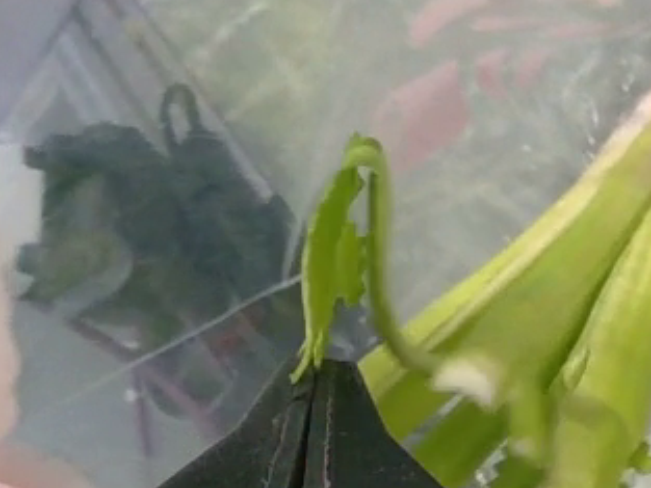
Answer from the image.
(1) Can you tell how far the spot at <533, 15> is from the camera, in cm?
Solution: 43.8
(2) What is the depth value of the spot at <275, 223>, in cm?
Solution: 50.7
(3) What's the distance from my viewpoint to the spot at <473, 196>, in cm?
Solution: 44.3
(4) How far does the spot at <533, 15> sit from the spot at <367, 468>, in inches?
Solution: 15.0
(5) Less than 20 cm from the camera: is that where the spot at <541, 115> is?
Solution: no
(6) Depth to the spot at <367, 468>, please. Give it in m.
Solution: 0.093
